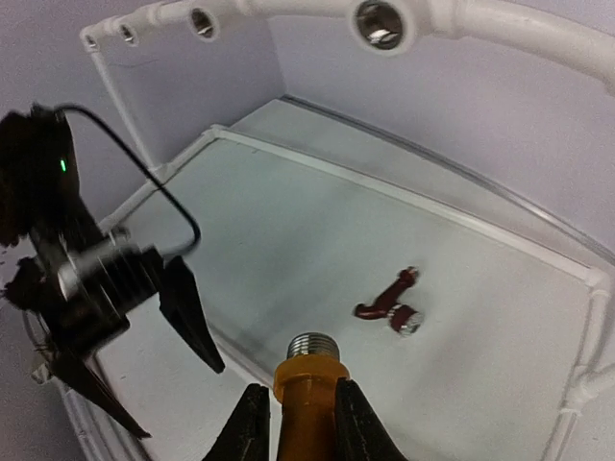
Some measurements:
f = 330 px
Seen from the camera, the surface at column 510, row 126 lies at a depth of 478 mm.
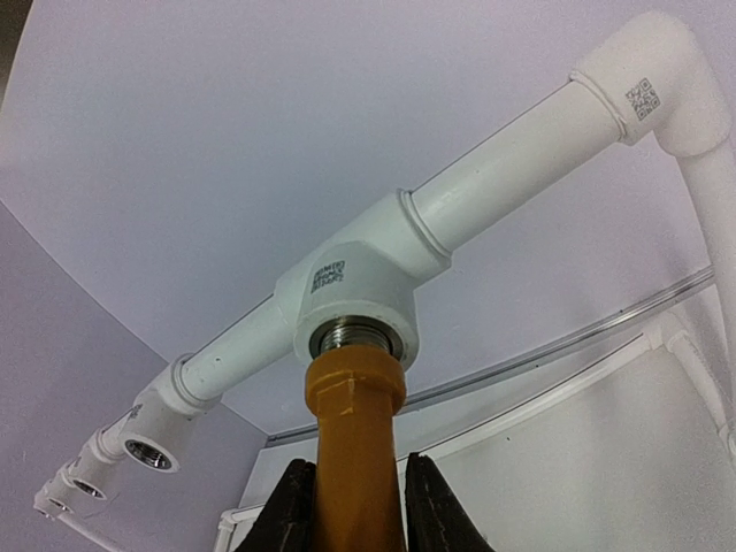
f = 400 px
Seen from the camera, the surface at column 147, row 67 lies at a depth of 414 mm.
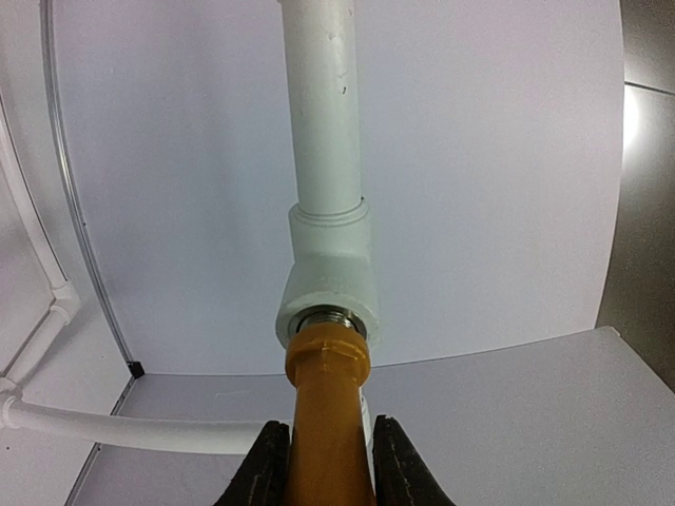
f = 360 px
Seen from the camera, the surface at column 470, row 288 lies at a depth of 580 mm.
